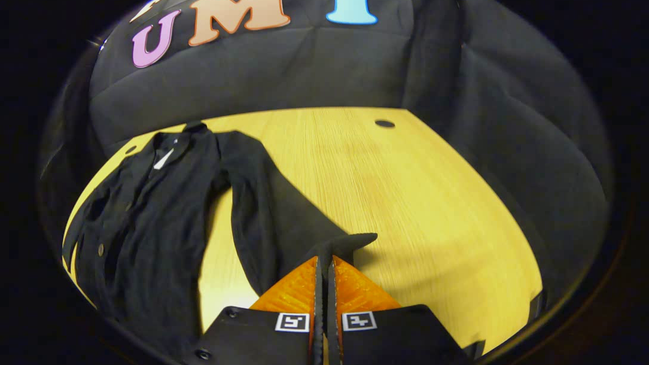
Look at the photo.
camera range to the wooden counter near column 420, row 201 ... 11 in.
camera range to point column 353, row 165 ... 13 in.
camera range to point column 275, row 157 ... 14 in.
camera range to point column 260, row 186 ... 11 in.
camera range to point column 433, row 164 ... 14 in.
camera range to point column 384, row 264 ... 8 in.
